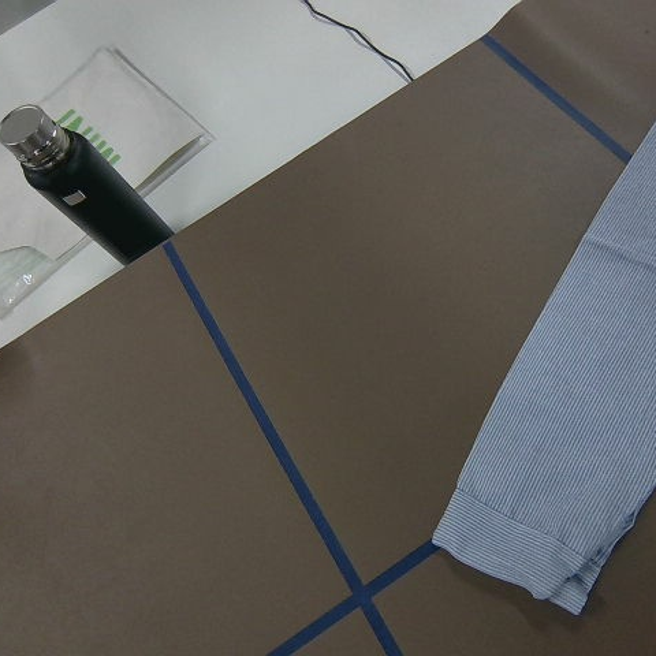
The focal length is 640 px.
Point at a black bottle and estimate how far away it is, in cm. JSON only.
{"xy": [63, 164], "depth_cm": 60.6}
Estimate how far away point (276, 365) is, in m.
0.567
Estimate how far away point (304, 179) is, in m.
0.649
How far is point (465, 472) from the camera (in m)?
0.495
